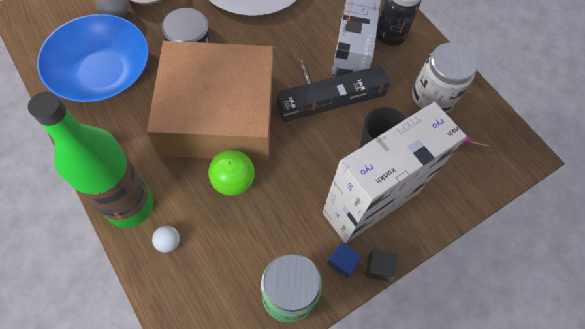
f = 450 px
**Question:** Find the distance between the box at (390,170) and the camera. [millimetres]
**Answer:** 546 mm

**Question:** Depth to the bottle at (93,164), please. [millimetres]
**Answer:** 528 mm

**Question:** How far into the scene is the block at (381,265), counting from the camera (millimetres)?
**Answer:** 665 mm

**Question:** Tell me the distance between the camera and pixel (89,320). [millimetres]
**Answer:** 1404 mm

**Question:** From the camera, how far is pixel (328,213) (millimetres)?
**Answer:** 703 mm

**Question:** How far is pixel (179,200) from where the picture was taken (millimetres)?
**Answer:** 730 mm

**Question:** Is pixel (453,255) nearer the camera than pixel (98,166) is? True or false?
**Answer:** False

